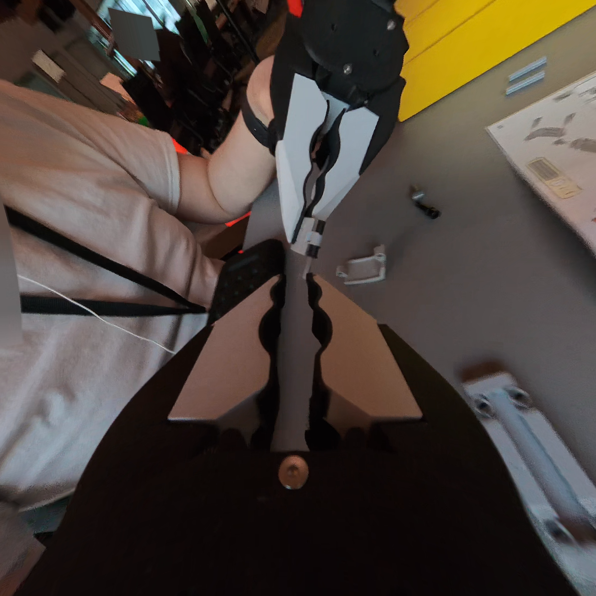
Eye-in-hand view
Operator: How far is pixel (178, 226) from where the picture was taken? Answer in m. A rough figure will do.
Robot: 0.35 meters
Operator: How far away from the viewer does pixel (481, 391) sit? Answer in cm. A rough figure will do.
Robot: 13 centimeters
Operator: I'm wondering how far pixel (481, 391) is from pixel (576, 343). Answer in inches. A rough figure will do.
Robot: 2 inches
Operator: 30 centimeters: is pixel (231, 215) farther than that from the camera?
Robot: yes
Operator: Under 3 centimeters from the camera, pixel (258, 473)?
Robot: no
